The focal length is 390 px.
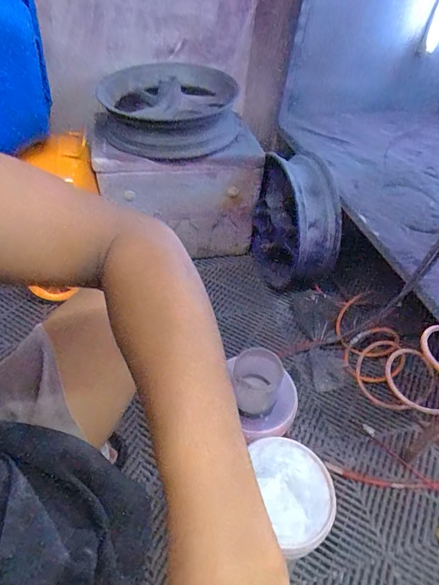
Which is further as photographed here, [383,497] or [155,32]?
[155,32]

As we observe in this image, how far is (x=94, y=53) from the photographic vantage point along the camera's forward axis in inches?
39.89

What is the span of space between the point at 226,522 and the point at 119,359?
0.359m

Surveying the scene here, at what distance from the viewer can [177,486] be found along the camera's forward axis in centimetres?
18.0

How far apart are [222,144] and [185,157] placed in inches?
4.15

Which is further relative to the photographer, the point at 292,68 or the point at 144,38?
the point at 292,68

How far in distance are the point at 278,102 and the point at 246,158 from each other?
1.276 ft

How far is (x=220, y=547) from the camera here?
0.162 meters

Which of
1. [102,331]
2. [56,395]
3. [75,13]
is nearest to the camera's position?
[56,395]

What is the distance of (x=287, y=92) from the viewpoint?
123.2cm

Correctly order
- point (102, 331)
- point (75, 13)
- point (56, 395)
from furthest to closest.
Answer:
point (75, 13) > point (102, 331) > point (56, 395)

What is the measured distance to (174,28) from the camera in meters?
1.065

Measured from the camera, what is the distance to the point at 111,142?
3.225 ft

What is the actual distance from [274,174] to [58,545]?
33.54 inches

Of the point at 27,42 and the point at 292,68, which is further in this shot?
the point at 292,68

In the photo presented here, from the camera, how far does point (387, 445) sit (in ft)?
2.644

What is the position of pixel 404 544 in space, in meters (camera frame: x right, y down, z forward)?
(0.326, 0.445, 0.686)

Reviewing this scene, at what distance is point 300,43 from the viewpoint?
114.2 cm

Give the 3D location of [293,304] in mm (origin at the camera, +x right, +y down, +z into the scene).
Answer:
(205, 34, 1073)

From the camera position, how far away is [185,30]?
108.6 centimetres

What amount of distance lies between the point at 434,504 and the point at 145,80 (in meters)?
1.178

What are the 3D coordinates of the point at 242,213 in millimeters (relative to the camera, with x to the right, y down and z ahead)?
(64, -221, 1094)

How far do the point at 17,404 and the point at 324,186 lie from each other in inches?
30.82
